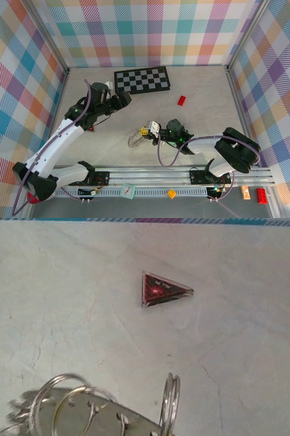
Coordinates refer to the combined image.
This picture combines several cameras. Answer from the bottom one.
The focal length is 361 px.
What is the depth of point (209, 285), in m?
0.45
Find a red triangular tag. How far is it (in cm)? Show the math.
Position in the image: (164, 289)
Edges: (142, 289), (193, 291)
Span in the image = √((193 - 142)² + (291 - 289)²) = 51 px
Physical span ≈ 6.1 cm
Depth = focal length × physical span / span in the image = 361 × 6.1 / 51 = 43.2 cm
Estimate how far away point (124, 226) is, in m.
0.57
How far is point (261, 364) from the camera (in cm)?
34.1
